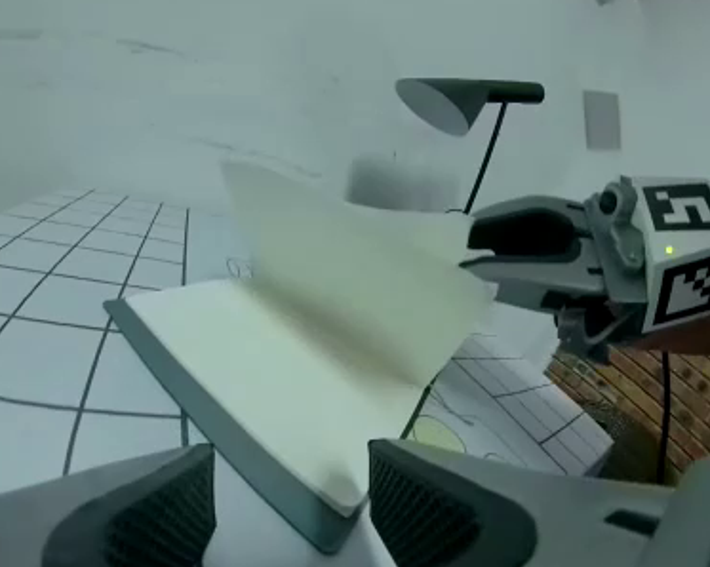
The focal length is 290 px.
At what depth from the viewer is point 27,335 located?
0.329 feet

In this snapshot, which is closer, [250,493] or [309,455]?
[250,493]

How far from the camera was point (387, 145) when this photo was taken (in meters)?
0.673

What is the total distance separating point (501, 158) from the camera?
2.788 ft

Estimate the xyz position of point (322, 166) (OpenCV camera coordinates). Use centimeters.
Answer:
(-6.6, -26.3, 62.1)

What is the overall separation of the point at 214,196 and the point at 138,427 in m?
0.534

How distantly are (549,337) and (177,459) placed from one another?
57.75 inches

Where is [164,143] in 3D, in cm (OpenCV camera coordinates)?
(-35.3, -28.2, 45.0)

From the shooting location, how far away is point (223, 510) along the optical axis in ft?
0.291

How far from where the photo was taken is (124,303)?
0.563ft

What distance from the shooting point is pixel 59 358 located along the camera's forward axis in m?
0.104

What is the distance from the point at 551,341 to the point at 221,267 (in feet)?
4.585

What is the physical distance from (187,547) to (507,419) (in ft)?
0.986

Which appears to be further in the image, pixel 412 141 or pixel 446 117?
pixel 412 141

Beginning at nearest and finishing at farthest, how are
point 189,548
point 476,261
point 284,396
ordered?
1. point 189,548
2. point 284,396
3. point 476,261

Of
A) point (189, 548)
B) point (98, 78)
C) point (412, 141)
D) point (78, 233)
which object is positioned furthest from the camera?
point (412, 141)

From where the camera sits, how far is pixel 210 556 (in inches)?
2.74

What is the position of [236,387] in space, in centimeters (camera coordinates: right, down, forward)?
(-6.9, 6.2, 15.4)

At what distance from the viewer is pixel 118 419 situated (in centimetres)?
9.8

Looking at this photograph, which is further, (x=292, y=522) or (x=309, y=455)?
(x=309, y=455)

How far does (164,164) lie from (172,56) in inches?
8.47

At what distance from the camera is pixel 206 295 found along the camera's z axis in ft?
0.760

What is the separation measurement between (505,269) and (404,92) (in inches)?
18.23
